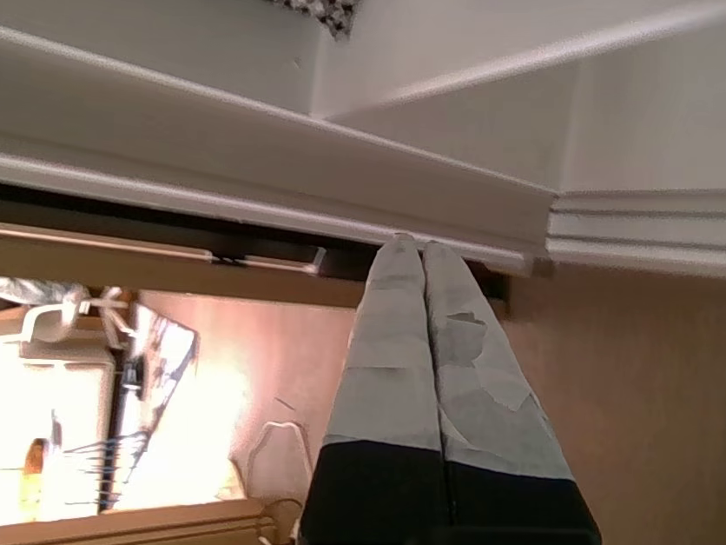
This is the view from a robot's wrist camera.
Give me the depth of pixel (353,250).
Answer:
approximately 913 millimetres
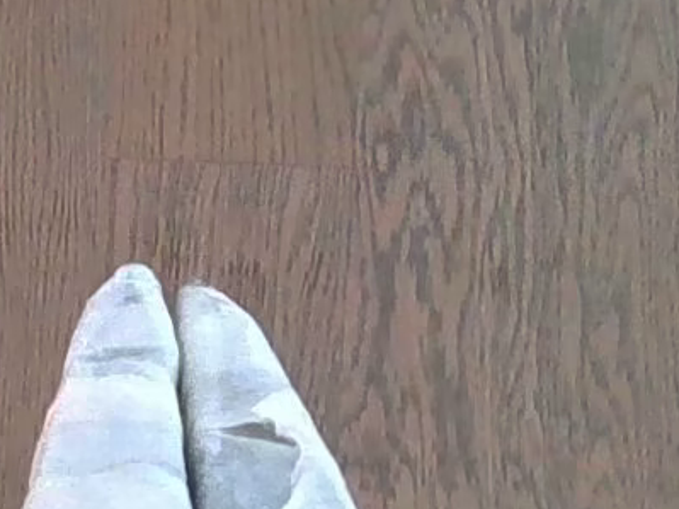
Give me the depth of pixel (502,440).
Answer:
approximately 629 millimetres
